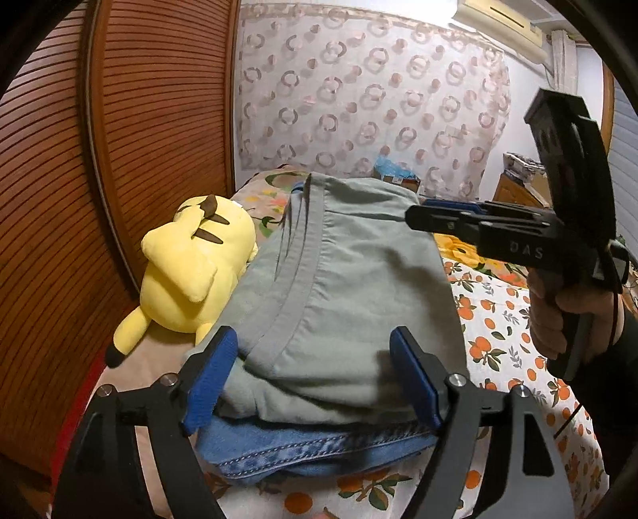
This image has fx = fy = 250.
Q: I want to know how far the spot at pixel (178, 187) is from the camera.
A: Approx. 0.694 meters.
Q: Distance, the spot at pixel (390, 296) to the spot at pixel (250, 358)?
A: Approx. 0.093 meters.
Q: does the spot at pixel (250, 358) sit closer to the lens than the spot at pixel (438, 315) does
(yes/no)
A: Yes.
